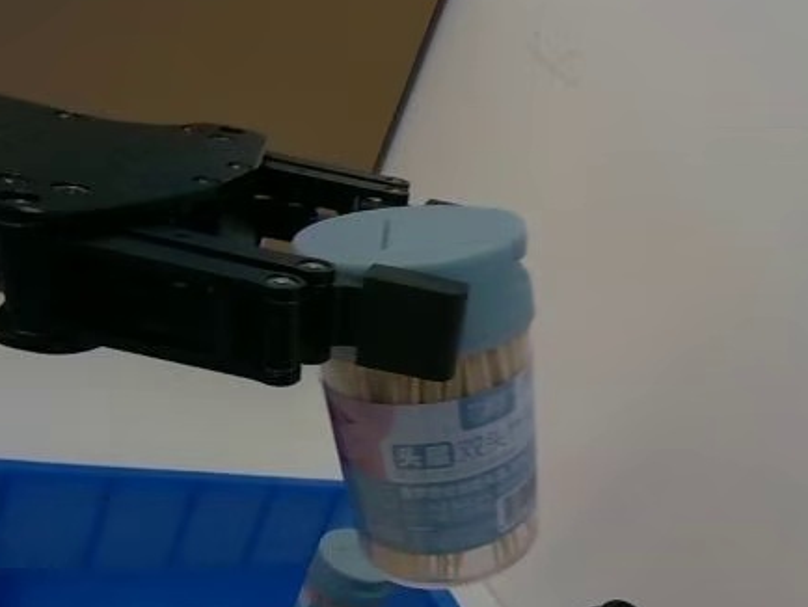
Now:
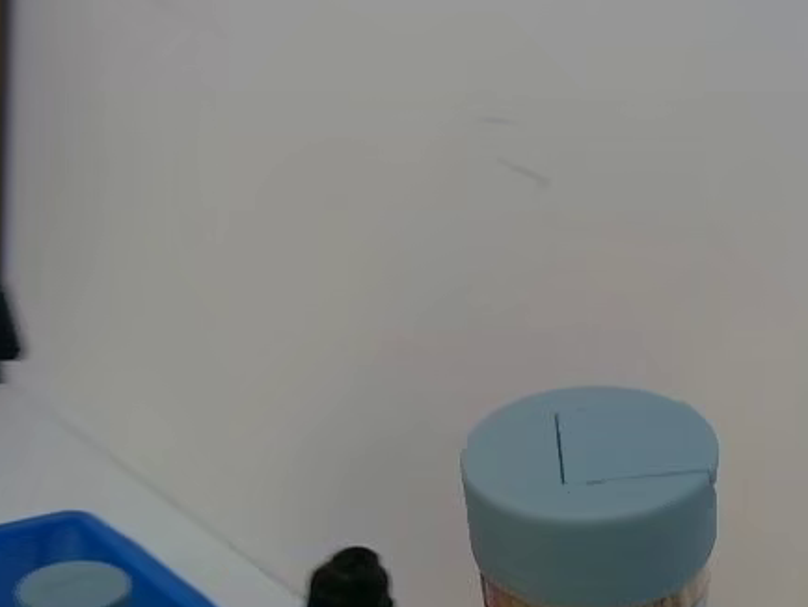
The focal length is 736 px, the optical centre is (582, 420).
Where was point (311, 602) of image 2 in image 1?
out of view
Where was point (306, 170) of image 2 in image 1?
[641, 232]
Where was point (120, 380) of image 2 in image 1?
hidden
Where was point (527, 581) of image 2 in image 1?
on the gripper
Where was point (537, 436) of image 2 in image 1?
moved
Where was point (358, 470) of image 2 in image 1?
[609, 520]
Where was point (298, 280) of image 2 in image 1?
[603, 329]
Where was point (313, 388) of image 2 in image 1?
[588, 431]
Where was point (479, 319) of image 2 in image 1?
[779, 411]
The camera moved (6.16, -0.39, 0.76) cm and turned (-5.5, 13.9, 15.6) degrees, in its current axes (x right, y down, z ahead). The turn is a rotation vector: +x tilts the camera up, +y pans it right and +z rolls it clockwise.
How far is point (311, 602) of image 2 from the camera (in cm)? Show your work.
Same point in image 1: out of view, so can't triangulate
Depth by eye: about 34.0 cm
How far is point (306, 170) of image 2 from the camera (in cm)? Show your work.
Same point in image 1: (641, 232)
Lens distortion: small
With the camera's turn undone = (641, 232) rotated by (5.5, -13.9, -15.6) degrees = (397, 166)
Shift in x = 397 - 306 = 91 px
Pixels from centre = 397 - 582 = -185 px
Depth = (focal length * move right - pixels from centre * move ahead) / shift = (736 * 6.16 - (-185) * 0.76) / 91 = (4533.76 - (-140.6)) / 91 = 4674.36 / 91 = 51.4 cm
